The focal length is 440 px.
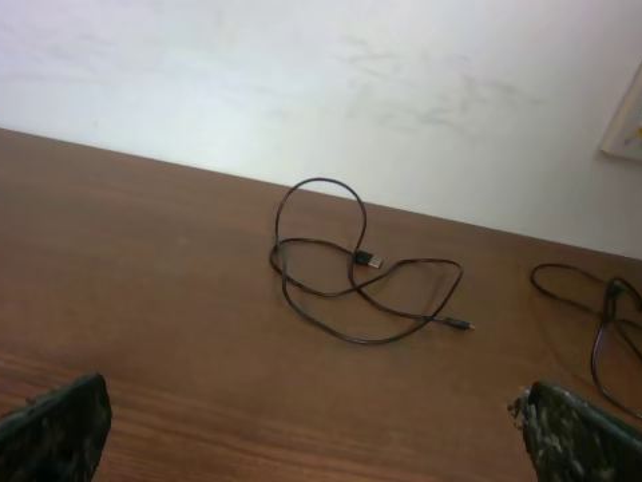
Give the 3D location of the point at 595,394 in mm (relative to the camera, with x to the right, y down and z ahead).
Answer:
(235, 131, 367)

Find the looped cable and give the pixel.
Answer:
(363, 259)

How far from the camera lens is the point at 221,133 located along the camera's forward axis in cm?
60.1

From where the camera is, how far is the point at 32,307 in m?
0.34

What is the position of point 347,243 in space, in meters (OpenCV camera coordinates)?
(0.031, 0.002, 0.518)

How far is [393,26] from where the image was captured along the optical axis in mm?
521

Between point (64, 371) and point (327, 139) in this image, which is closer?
point (64, 371)

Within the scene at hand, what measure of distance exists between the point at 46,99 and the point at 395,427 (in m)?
0.62

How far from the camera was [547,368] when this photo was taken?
0.38m

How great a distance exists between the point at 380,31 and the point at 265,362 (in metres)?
0.41

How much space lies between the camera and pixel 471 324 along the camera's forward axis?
1.379 feet

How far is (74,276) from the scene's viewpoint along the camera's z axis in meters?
0.38

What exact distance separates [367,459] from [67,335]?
0.23m

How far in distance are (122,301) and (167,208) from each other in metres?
0.17

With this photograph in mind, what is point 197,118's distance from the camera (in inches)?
23.38

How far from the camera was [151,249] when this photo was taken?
0.43m

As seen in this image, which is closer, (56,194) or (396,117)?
(56,194)

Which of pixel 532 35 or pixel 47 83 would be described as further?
pixel 47 83
